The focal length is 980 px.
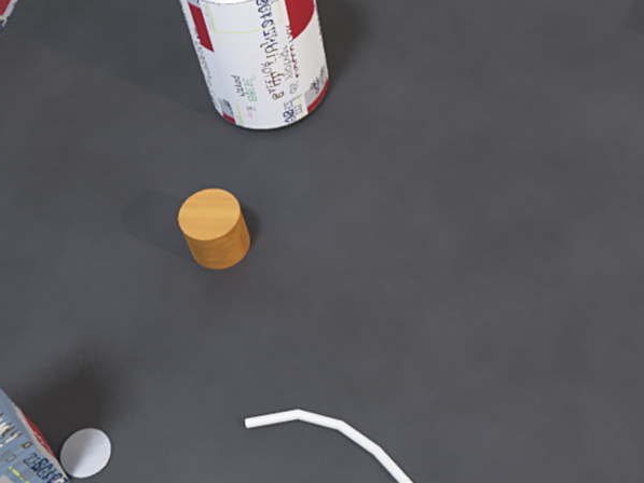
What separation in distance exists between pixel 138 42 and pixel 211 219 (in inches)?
7.31

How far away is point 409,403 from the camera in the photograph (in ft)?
1.594

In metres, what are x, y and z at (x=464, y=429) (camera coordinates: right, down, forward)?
(0.069, 0.092, 0.475)

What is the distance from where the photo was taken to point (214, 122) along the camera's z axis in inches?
23.82

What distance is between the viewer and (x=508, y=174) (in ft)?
1.822

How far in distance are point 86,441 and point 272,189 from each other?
0.177m

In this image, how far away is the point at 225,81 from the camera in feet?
1.846

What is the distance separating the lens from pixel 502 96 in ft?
1.928

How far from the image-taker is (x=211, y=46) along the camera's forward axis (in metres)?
0.541

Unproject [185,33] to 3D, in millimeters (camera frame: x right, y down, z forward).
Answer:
(-91, -138, 652)

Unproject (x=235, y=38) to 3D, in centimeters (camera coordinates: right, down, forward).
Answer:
(-4.7, -11.0, 52.8)

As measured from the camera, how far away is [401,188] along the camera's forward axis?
1.835ft

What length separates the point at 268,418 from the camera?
1.594 ft

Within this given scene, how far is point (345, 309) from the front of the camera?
20.46 inches

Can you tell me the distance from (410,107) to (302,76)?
2.79 inches
